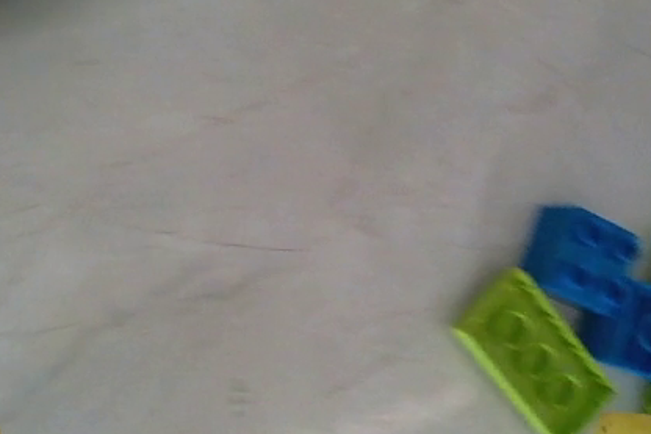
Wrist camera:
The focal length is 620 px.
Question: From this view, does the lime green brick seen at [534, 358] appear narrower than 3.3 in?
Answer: Yes

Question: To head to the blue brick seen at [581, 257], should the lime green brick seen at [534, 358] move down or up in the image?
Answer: Up

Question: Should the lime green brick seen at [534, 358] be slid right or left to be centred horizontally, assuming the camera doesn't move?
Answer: Left

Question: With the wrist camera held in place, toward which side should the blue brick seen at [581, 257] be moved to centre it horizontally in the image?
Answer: Left

